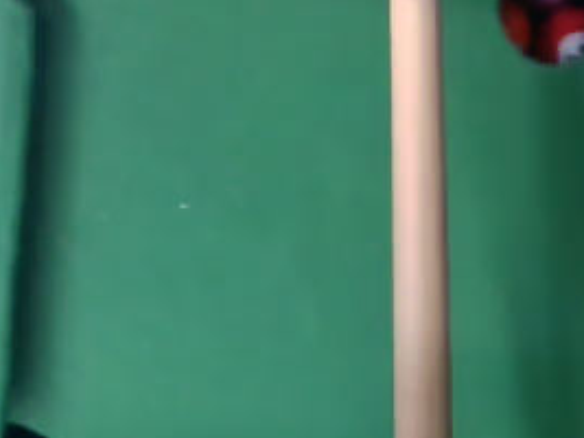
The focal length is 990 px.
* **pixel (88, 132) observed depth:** 306 mm
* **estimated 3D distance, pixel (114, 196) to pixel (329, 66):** 75 mm
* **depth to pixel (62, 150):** 307 mm
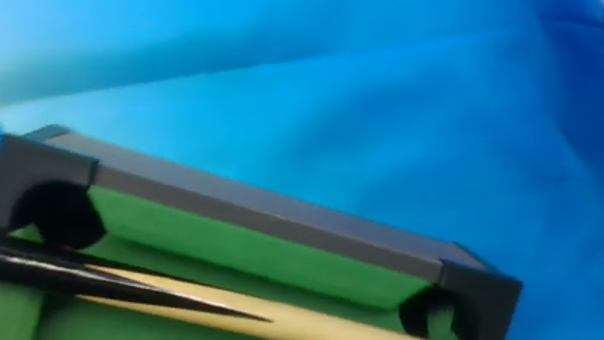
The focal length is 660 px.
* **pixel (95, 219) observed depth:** 297 mm
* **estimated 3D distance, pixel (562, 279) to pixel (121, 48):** 274 mm
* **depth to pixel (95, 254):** 298 mm
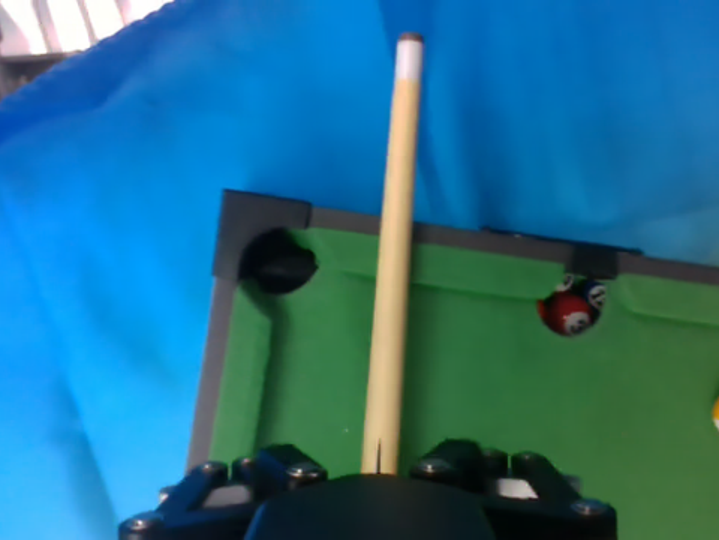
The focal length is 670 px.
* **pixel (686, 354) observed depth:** 343 mm
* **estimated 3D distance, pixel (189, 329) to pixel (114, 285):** 45 mm
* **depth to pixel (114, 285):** 365 mm
